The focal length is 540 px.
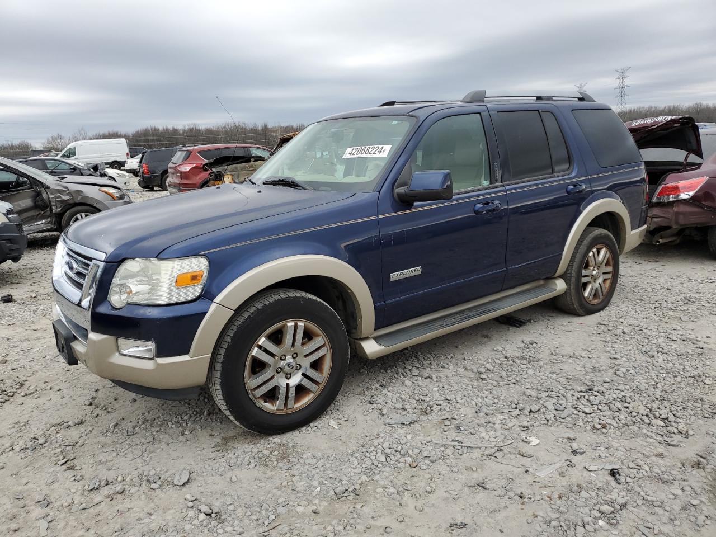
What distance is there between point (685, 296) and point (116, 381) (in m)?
5.12

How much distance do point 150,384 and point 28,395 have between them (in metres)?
1.61

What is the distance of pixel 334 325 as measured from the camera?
313cm

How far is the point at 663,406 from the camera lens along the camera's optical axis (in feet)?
10.6

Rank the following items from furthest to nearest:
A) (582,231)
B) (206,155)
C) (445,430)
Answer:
(206,155), (582,231), (445,430)

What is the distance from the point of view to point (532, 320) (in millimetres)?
4809

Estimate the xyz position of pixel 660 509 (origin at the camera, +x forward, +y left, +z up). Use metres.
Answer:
(2.38, -1.34, -1.07)

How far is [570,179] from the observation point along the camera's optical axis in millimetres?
4375

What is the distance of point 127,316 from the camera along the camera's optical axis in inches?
104

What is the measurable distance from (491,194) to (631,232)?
198 centimetres

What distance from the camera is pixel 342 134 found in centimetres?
395

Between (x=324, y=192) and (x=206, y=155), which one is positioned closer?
(x=324, y=192)

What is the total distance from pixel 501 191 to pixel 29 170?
8336mm

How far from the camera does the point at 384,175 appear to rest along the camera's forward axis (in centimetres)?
338

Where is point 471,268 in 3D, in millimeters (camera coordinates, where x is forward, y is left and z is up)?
(3781, -803, -2)

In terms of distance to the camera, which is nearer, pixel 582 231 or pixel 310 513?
pixel 310 513

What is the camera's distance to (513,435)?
3.02 metres

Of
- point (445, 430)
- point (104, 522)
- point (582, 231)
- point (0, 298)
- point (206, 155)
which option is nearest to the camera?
point (104, 522)

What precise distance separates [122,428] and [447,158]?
2.73 meters

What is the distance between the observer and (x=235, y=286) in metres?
2.75

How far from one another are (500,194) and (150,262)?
2.45 meters

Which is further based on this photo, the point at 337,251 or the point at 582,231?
the point at 582,231

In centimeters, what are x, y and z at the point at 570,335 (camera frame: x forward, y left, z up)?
(441, -175, -55)
